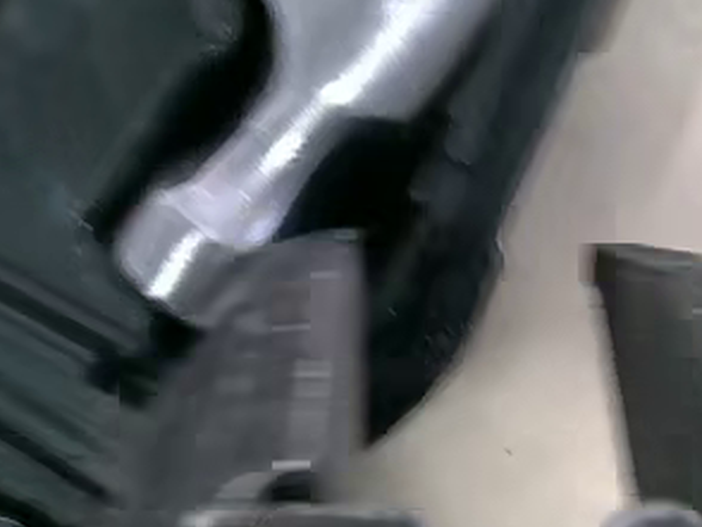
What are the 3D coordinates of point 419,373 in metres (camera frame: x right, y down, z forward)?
(0.009, 0.014, 0.119)

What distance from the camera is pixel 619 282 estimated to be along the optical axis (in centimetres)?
10.3

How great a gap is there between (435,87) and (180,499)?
6.4 centimetres

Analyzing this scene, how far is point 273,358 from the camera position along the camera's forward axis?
76 mm

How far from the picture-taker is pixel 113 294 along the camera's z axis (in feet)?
0.406

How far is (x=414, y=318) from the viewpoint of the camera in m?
0.117

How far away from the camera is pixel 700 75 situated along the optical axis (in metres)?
0.112

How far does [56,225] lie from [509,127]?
6.0cm

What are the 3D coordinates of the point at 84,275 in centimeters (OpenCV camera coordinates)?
(-3.4, 0.1, 12.5)

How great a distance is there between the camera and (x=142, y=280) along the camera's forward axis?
115mm

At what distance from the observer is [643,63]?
0.114 m

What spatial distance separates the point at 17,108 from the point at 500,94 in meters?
0.063

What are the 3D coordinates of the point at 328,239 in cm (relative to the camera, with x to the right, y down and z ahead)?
(-0.2, -0.3, 10.7)

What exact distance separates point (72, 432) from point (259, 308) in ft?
0.171

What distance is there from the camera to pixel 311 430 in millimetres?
68

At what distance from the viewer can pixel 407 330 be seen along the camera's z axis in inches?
4.64
